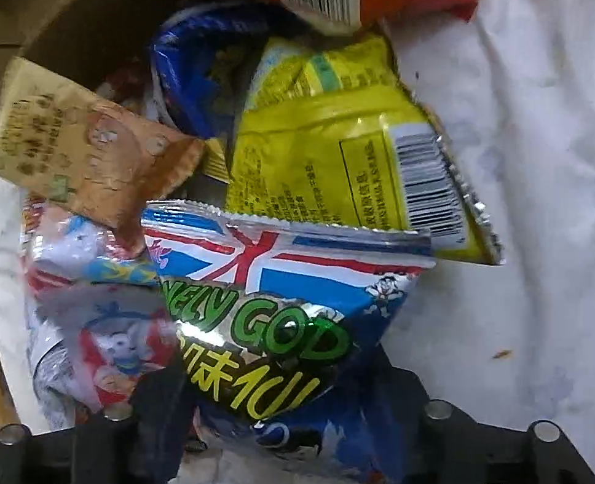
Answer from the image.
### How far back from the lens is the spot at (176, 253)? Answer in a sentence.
It's about 114 millimetres away.

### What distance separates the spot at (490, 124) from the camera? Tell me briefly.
About 123 millimetres.

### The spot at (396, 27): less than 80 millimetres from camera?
Nope

